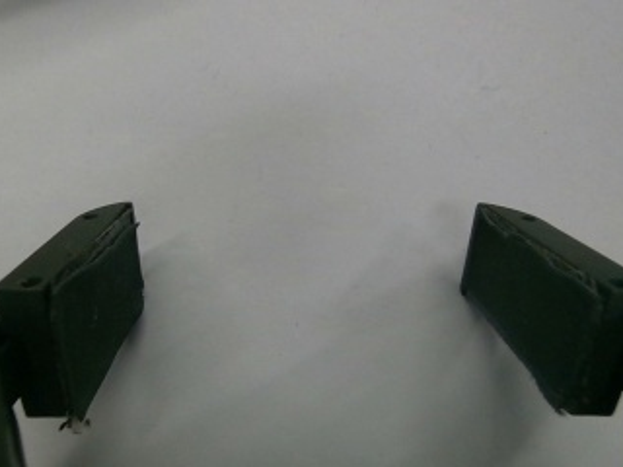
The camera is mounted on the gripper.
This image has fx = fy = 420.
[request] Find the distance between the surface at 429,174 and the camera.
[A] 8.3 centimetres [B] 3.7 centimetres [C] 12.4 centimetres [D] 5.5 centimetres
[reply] [C] 12.4 centimetres
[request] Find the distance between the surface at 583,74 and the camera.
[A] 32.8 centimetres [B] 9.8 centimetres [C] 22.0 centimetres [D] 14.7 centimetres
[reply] [D] 14.7 centimetres
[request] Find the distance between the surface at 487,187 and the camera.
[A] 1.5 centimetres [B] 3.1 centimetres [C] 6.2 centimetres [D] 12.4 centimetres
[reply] [D] 12.4 centimetres
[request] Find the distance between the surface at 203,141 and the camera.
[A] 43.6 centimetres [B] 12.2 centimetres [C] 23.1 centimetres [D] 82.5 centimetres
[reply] [B] 12.2 centimetres
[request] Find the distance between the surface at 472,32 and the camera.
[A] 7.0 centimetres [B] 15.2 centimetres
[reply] [B] 15.2 centimetres
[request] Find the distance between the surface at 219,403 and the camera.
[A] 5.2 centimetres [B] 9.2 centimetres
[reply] [B] 9.2 centimetres
